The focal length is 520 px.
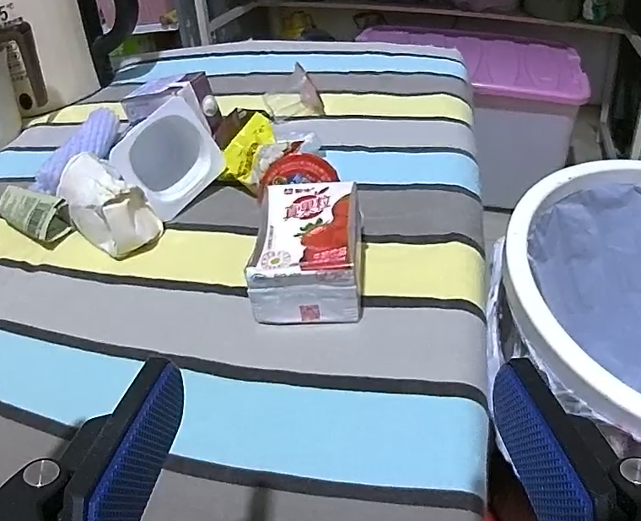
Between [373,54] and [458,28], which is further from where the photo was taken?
[458,28]

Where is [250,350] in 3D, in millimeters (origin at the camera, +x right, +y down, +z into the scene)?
(-33, 43, 241)

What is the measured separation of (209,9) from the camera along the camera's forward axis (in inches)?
44.59

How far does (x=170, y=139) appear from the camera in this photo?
1.058 feet

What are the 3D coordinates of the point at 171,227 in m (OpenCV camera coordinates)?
(-0.096, -0.021, 0.323)

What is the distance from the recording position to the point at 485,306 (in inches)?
10.14

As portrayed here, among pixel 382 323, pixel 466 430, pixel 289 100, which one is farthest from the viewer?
pixel 289 100

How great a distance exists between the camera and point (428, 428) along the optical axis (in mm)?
200

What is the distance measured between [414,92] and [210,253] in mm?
258

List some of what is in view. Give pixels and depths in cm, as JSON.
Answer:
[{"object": "white yogurt tub", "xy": [170, 158], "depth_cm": 32.9}, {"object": "red strawberry milk carton", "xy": [309, 251], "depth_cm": 24.4}, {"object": "pink-lidded box", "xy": [508, 90], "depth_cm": 91.2}, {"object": "crumpled white paper bag", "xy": [107, 213], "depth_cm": 28.6}, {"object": "green wrapper", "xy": [31, 213], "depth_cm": 32.1}]

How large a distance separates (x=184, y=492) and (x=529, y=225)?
0.759ft

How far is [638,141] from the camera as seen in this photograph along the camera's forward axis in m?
0.93

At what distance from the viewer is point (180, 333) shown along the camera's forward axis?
9.94 inches

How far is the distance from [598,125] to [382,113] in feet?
4.02

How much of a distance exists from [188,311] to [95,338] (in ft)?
0.17

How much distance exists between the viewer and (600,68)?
4.009ft

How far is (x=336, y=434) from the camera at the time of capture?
0.20 metres

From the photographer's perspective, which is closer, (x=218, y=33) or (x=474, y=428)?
(x=474, y=428)
